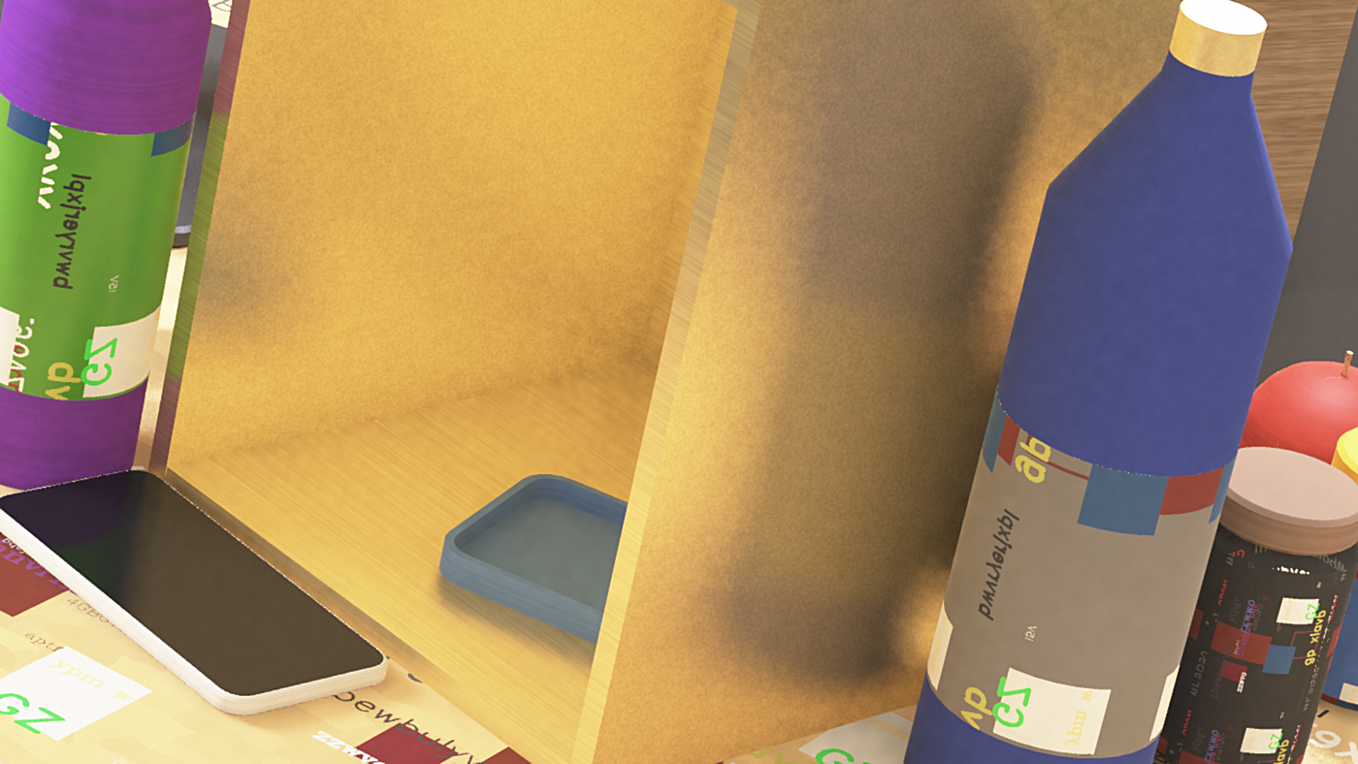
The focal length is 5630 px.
Find the distance between pixel x=728, y=26 and the camera.
A) 7.3 feet
B) 17.1 feet
C) 11.2 feet
A
What is the direct line distance between the bottle located at x=1115, y=423 and pixel x=912, y=747?
A) 2.0 feet
B) 0.6 feet
C) 1.1 feet
D) 0.3 feet
B
In this picture, how far from the camera is pixel x=437, y=660?
A) 6.7 feet
B) 2.6 feet
C) 4.2 feet
D) 1.7 feet
A
Work out how far the jar located at x=1265, y=614 is from the camera's viewpoint.
A) 6.7 feet
B) 11.7 feet
A
How far into the scene is the bottle located at x=1115, y=423, counting from the camera?
A) 12.9 feet
B) 9.1 feet
C) 18.4 feet
D) 6.4 feet
D
Tell me the distance between the camera and the phone located at x=190, y=592.
A) 6.7 feet
B) 3.6 feet
A
